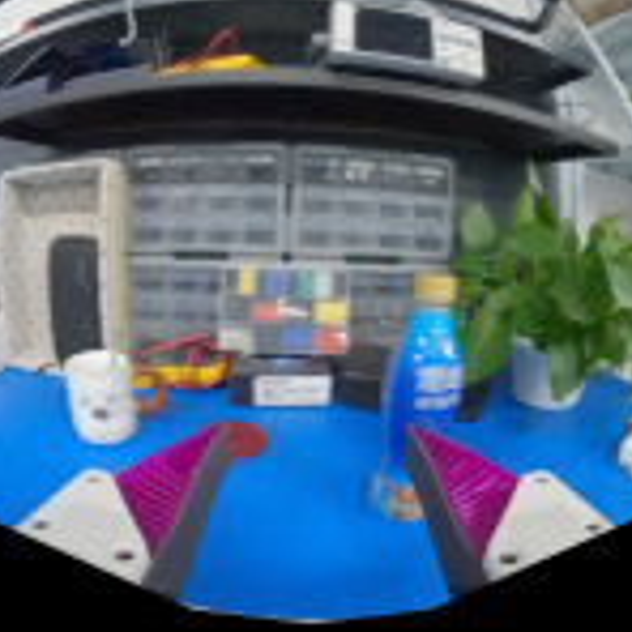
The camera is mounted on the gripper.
Prompt: How do the dark shelf at (241,100) and the surface at (420,147) compare, which is closer to the camera? Tell me briefly. (Use missing if it's out of view.)
Response: The dark shelf at (241,100) is closer.

Prompt: Check whether the camera can see a leafy green potted plant. Write 1 for yes and 0 for no.
Response: 1

Prompt: how far away is the beige arched box from the camera in this shot
(in cm) Tell me briefly. (Use missing if it's out of view.)
Response: It's about 54.7 cm away.

Prompt: Any blue tabletop in view? Write 1 for yes and 0 for no.
Response: 1

